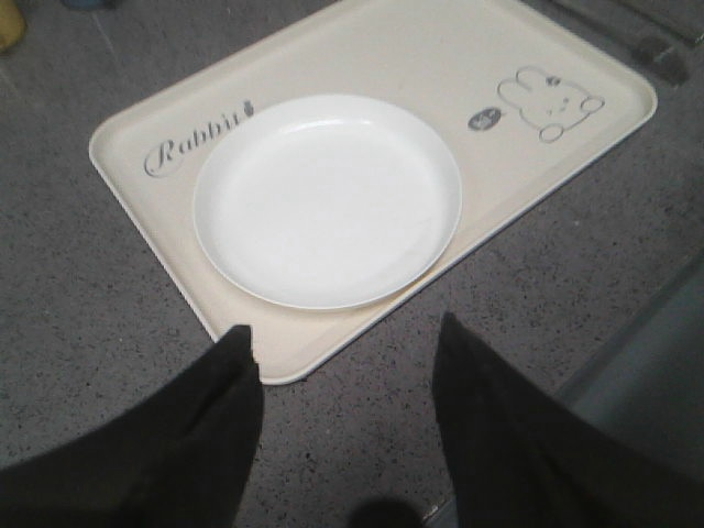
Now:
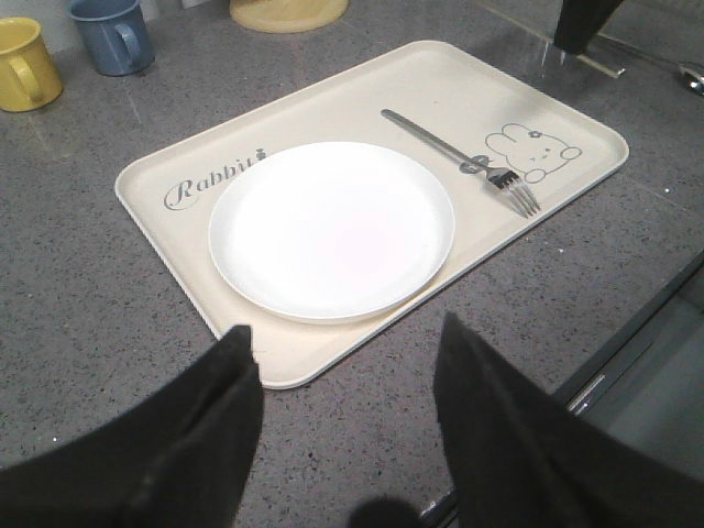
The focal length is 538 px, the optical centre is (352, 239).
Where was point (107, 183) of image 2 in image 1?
[81, 144]
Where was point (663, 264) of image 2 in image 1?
[687, 238]
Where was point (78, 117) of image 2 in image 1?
[45, 62]
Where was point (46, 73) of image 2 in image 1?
[5, 12]
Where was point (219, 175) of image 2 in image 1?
[203, 134]
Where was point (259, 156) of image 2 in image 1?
[246, 111]
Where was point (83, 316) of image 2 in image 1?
[64, 301]
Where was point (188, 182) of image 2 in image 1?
[169, 142]
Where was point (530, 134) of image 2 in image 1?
[548, 81]
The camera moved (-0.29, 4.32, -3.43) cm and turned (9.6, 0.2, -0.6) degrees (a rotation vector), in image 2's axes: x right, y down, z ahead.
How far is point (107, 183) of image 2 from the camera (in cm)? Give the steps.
Same point in image 1: (81, 144)
Lens distortion: small
Corrected for the turn = (81, 144) rotated by (-9.6, -0.2, 0.6) degrees = (83, 232)
Parallax in y = 232 - 183 = 49 px
Pixels from centre = 232 - 239 = -7 px
Depth = (focal length × move down - pixels from centre × move ahead) / parallax = (538 × 4.32 - (-7) × (-3.43)) / 49 = (2324.16 - 24.01) / 49 = 2300.15 / 49 = 46.9 cm
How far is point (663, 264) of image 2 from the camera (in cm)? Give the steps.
Same point in image 1: (687, 238)
Lens distortion: small
Corrected for the turn = (687, 238) rotated by (-9.6, -0.2, 0.6) degrees = (689, 332)
Parallax in y = 332 - 264 = 68 px
Pixels from centre = 332 - 239 = 93 px
Depth = (focal length × move down - pixels from centre × move ahead) / parallax = (538 × 4.32 - 93 × (-3.43)) / 68 = (2324.16 - (-318.99)) / 68 = 2643.15 / 68 = 38.9 cm
